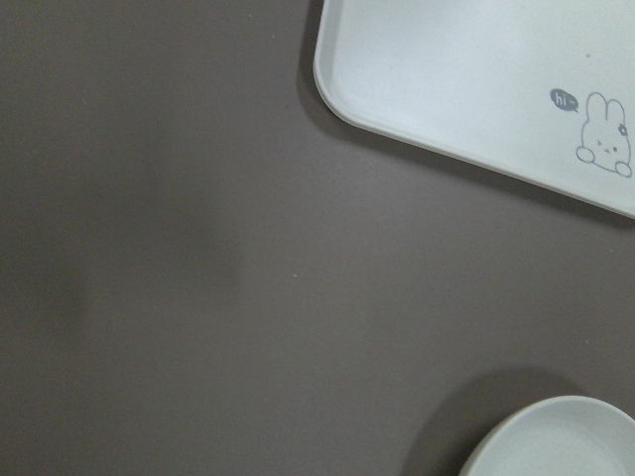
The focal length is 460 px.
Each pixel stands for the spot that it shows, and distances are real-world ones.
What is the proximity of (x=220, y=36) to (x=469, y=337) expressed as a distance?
24.3cm

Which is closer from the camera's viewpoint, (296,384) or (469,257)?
(296,384)

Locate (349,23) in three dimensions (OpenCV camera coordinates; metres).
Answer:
(0.021, -0.142, 0.301)

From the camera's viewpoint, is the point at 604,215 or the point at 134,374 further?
the point at 604,215

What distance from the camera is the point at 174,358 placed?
240 millimetres

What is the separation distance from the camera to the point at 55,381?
22.0 centimetres

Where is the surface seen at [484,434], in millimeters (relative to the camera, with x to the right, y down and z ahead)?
(107, 124, 295)

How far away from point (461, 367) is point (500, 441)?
0.049 metres

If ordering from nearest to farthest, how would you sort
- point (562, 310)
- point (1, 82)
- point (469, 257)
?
point (1, 82) → point (469, 257) → point (562, 310)

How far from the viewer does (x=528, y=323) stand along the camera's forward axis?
1.044 feet

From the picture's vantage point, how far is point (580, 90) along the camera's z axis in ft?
1.196

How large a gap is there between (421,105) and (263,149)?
115mm

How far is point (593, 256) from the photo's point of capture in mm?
347

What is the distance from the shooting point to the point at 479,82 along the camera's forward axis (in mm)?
331

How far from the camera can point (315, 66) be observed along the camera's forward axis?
28.3 centimetres

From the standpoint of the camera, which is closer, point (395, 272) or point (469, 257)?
point (395, 272)

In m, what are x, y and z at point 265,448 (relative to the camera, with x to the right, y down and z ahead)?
(-0.028, 0.112, 0.249)

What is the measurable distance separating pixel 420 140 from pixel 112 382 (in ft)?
0.740

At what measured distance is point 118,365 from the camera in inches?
9.07

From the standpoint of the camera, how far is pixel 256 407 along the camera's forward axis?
250mm

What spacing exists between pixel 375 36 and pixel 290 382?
0.227 m

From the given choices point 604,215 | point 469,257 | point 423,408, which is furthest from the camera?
point 604,215

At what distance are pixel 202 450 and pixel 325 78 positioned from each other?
225mm
